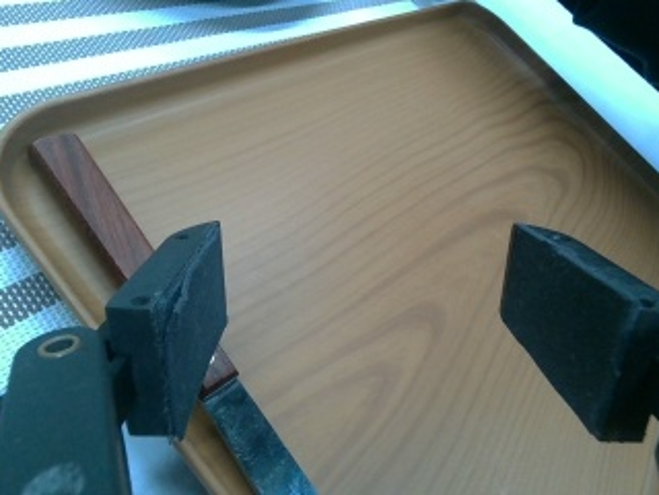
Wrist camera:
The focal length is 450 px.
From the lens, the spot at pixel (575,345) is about 8.4 cm away.
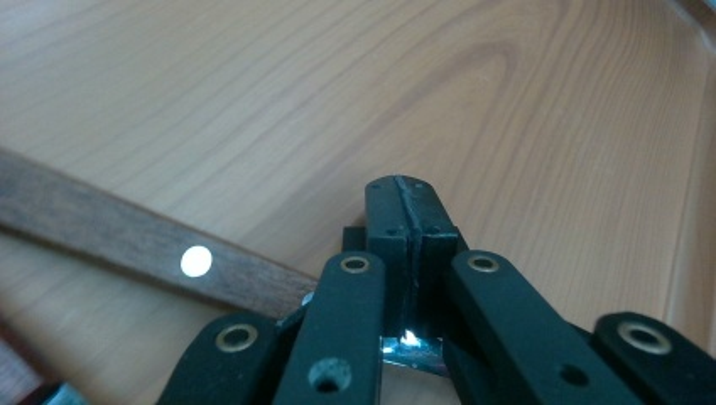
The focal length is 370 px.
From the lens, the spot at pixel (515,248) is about 12.9 cm away.
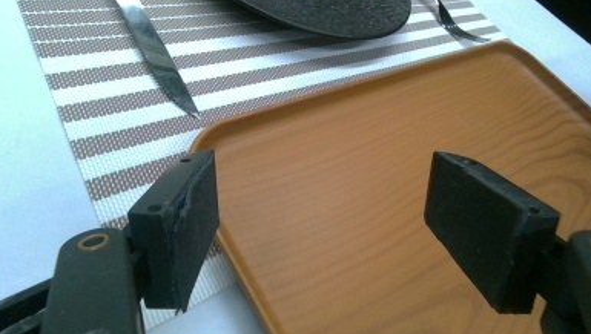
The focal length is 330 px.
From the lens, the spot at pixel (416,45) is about 31.3 cm away.
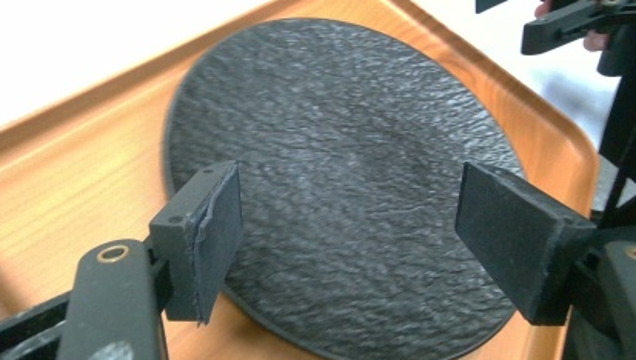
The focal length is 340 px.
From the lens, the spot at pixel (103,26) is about 20.2 cm away.
